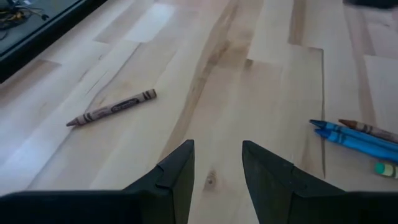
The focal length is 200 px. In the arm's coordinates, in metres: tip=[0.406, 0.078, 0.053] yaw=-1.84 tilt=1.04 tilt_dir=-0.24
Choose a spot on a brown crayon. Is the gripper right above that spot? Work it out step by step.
Brown crayon: pixel (112, 108)
Going straight down, the gripper lands at: (218, 187)
Offset right in the image ≈ -0.102 m
Offset up in the image ≈ 0.080 m
Image right, in the arm's axes = (cos(yaw), sin(yaw)) = (cos(-1.84), sin(-1.84)) = (-0.266, -0.964)
Image up, in the arm's axes = (-sin(yaw), cos(yaw)) = (0.964, -0.266)
Move = offset right * image right + offset up * image up = -0.102 * (-0.266, -0.964) + 0.080 * (0.964, -0.266) = (0.104, 0.077) m
Target = tip + move = (0.406, 0.078) + (0.104, 0.077) = (0.510, 0.155) m
Length of the move = sqrt(0.104^2 + 0.077^2) = 0.129 m
Lined up (within 0.02 m)? 0.129 >= 0.02, so no
